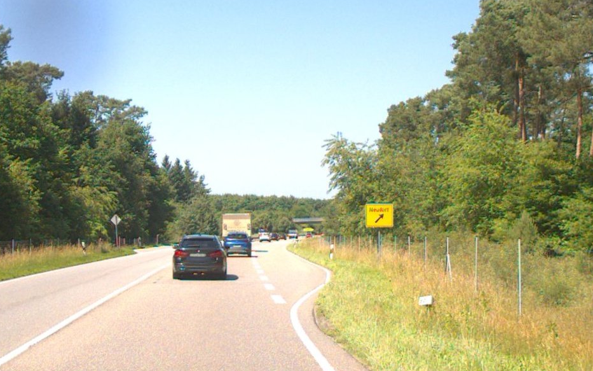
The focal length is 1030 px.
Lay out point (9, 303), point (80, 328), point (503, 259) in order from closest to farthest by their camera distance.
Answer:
point (80, 328), point (9, 303), point (503, 259)

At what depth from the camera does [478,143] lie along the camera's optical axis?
71851 mm

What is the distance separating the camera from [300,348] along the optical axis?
1402 centimetres

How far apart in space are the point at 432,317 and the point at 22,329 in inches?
257

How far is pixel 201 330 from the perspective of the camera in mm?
16356

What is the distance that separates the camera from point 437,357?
1229 cm

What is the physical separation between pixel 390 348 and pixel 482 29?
6809 cm

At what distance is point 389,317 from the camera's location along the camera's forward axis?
60.7ft

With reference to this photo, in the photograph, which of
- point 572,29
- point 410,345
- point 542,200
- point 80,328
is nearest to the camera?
point 410,345

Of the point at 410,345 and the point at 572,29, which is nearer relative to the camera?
the point at 410,345

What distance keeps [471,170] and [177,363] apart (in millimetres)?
59971

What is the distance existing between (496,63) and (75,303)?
201 ft

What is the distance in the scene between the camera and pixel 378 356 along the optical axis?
494 inches

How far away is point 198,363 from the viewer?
12.2 m

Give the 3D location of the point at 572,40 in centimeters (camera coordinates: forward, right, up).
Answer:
(5432, 1421, 712)

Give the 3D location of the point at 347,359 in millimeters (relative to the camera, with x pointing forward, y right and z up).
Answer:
(12809, 637, -2074)

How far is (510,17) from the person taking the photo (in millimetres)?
77605

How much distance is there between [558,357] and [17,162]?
199 ft

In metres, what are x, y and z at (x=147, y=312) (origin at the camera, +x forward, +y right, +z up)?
(19.56, -2.87, -2.34)

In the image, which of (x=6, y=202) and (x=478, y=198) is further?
(x=478, y=198)

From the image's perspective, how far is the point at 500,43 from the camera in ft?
253

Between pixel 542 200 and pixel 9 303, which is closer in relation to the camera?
pixel 9 303

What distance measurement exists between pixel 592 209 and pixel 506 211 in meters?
12.3
